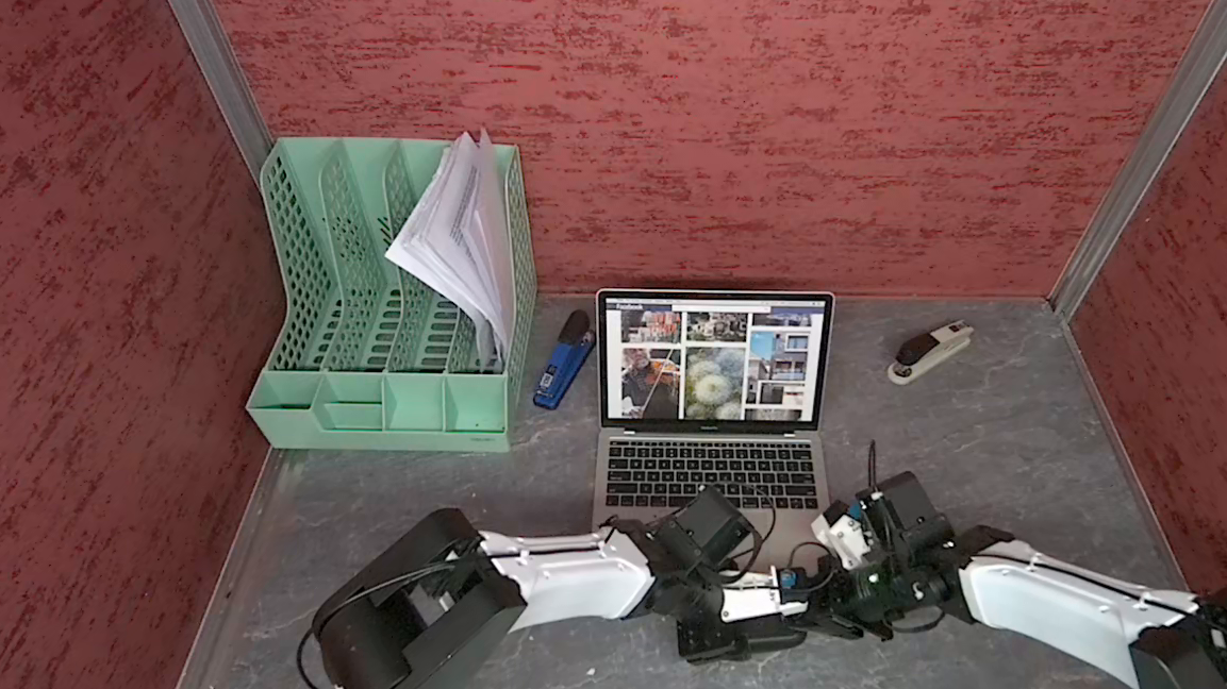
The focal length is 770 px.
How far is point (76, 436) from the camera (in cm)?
73.8
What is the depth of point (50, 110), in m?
0.704
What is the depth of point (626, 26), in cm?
92.0
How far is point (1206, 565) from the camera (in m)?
0.957
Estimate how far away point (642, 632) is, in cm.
89.3
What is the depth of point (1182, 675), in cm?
45.1
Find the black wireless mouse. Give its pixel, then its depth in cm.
(699, 639), 80.4 cm
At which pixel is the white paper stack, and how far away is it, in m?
(459, 234), 0.894 m
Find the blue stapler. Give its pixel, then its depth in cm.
(575, 341), 113.1 cm
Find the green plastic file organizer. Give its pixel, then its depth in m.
(381, 371), 1.024 m
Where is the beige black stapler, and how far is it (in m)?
(915, 355), 1.106 m
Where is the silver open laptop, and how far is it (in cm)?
(699, 390), 103.7 cm
